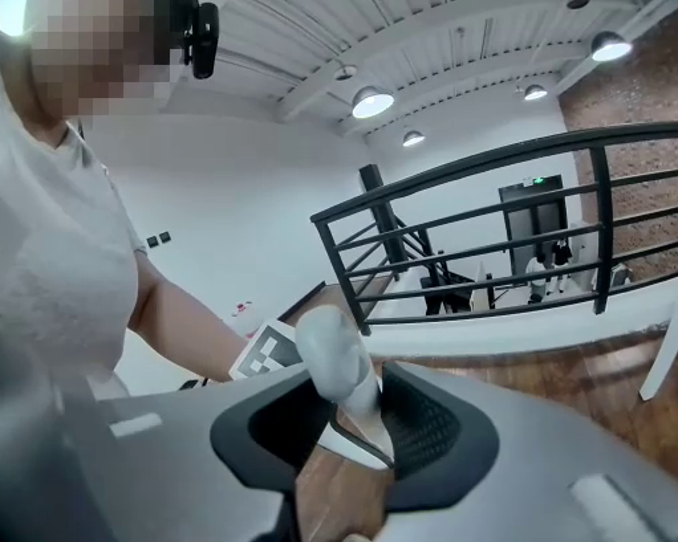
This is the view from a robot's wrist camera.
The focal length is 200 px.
> Length of the straight line joining the spot at pixel column 352, row 115 and the spot at pixel column 332, row 260? (Unit: m) Digits only.
4.31
> Under 8.8 m from the camera, the spot at pixel column 506, row 261?
Yes.
> For this image, determine the depth of the spot at pixel column 337, row 170. (Unit: m) Digits only.
3.80
